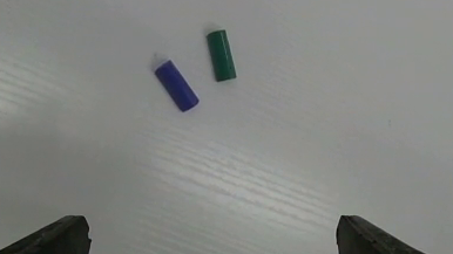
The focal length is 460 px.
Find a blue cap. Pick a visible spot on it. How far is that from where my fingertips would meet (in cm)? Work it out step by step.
Where the fingertips would meet: at (211, 223), depth ≈ 14.9 cm
Blue cap: at (183, 96), depth ≈ 27.3 cm
Ahead = object depth - fingertip depth = 27.3 - 14.9 = 12.4 cm
Right of the fingertips ≈ -2.2 cm
Down from the fingertips ≈ -6.2 cm
Distance = √(ahead² + right² + down²) = √(12.4² + (-2.2)² + (-6.2)²) = 14.0 cm
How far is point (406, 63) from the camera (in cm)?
34.7
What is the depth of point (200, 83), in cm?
28.3
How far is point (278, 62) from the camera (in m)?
0.304
